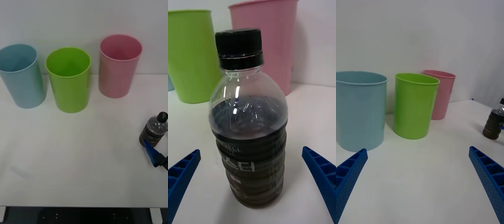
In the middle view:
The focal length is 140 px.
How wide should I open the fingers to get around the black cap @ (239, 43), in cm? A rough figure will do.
It measures about 3 centimeters.
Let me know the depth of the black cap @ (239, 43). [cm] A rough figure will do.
Somewhere near 8 centimeters.
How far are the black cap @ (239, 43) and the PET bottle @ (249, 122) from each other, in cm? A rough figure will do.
Close to 5 centimeters.
